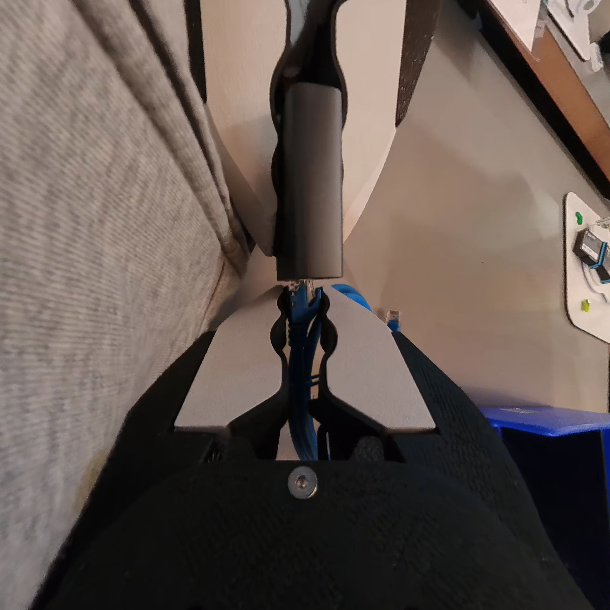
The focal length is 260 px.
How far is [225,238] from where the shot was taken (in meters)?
0.10

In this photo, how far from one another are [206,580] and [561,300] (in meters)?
0.51

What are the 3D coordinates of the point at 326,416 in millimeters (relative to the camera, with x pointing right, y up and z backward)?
(6, -33, -75)

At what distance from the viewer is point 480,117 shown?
33.2 centimetres

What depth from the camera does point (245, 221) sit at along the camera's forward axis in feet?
0.34

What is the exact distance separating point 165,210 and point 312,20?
9.7 centimetres

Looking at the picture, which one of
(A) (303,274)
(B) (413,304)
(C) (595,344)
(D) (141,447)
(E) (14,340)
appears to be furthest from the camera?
(C) (595,344)

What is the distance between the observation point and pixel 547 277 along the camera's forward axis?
1.186 feet

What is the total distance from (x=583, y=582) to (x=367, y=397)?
1.005 feet

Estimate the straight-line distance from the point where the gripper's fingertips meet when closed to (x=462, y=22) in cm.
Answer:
46.3

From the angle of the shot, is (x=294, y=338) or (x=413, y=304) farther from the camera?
(x=413, y=304)

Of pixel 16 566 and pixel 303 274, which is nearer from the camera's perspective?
pixel 16 566

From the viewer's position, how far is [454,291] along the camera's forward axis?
271 mm

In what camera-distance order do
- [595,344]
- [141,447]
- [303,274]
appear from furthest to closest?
[595,344], [303,274], [141,447]

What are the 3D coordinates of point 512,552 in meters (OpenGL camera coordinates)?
(0.034, -0.040, -0.042)

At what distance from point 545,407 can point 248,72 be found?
42.2cm

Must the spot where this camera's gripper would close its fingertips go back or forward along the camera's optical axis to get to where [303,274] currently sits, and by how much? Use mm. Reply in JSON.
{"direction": "back", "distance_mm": 62}

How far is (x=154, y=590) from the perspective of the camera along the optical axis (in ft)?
0.12

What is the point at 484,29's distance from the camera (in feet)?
1.18

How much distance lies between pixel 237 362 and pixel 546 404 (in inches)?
16.46

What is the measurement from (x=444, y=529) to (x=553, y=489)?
0.965 ft

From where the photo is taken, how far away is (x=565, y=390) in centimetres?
34.7

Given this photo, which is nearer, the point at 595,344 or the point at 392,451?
the point at 392,451

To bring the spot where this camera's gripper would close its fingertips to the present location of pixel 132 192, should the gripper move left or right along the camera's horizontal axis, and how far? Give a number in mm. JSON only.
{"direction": "left", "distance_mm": 36}

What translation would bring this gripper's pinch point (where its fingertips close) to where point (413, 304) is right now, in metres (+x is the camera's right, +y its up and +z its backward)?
(0.104, -0.007, -0.099)

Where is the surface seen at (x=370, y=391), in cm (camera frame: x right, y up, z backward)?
(1.9, -2.5, -7.2)

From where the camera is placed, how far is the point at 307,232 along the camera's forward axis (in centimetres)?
8.2
